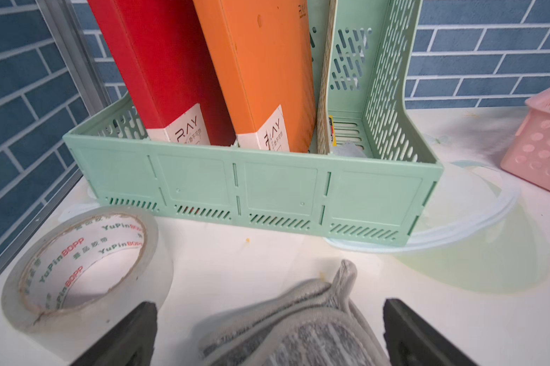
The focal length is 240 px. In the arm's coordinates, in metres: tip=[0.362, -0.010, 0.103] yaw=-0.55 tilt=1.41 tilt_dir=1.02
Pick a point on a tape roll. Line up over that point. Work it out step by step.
Tape roll: at (85, 265)
Spot straight below the gripper: (271, 361)
Offset right in the picture ≈ -0.159 m
Offset up in the picture ≈ 0.068 m
Picture right, in the arm's axes = (cos(yaw), sin(yaw)) = (cos(-0.55), sin(-0.55)) = (0.853, -0.523)
Picture up, in the arm's axes = (-sin(yaw), cos(yaw)) = (0.523, 0.853)
Move = offset right × picture right + offset up × picture up = -0.159 × (0.853, -0.523) + 0.068 × (0.523, 0.853) = (-0.100, 0.141) m
Target = tip + move = (0.362, -0.010) + (-0.100, 0.141) = (0.262, 0.131) m
Distance to move = √((-0.100)² + 0.141²) = 0.173 m
Lined up to begin with (within 0.02 m)? 0.173 ≥ 0.02, so no
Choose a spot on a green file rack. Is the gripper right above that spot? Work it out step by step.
Green file rack: at (268, 185)
Spot straight below the gripper: (271, 361)
Offset right in the picture ≈ -0.004 m
Offset up in the picture ≈ 0.109 m
Picture right, in the arm's axes = (cos(yaw), sin(yaw)) = (cos(-0.55), sin(-0.55)) = (0.853, -0.523)
Picture up, in the arm's axes = (-sin(yaw), cos(yaw)) = (0.523, 0.853)
Move = offset right × picture right + offset up × picture up = -0.004 × (0.853, -0.523) + 0.109 × (0.523, 0.853) = (0.054, 0.095) m
Target = tip + move = (0.362, -0.010) + (0.054, 0.095) = (0.416, 0.085) m
Distance to move = √(0.054² + 0.095²) = 0.109 m
Lined up (within 0.02 m)? 0.109 ≥ 0.02, so no
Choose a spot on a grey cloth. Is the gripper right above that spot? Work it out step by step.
Grey cloth: at (297, 331)
Spot straight below the gripper: (271, 361)
Offset right in the picture ≈ 0.016 m
Offset up in the picture ≈ 0.017 m
Picture right, in the arm's axes = (cos(yaw), sin(yaw)) = (cos(-0.55), sin(-0.55)) = (0.853, -0.523)
Picture up, in the arm's axes = (-sin(yaw), cos(yaw)) = (0.523, 0.853)
Move = offset right × picture right + offset up × picture up = 0.016 × (0.853, -0.523) + 0.017 × (0.523, 0.853) = (0.023, 0.006) m
Target = tip + move = (0.362, -0.010) + (0.023, 0.006) = (0.385, -0.004) m
Distance to move = √(0.023² + 0.006²) = 0.024 m
Lined up (within 0.02 m)? 0.024 ≥ 0.02, so no
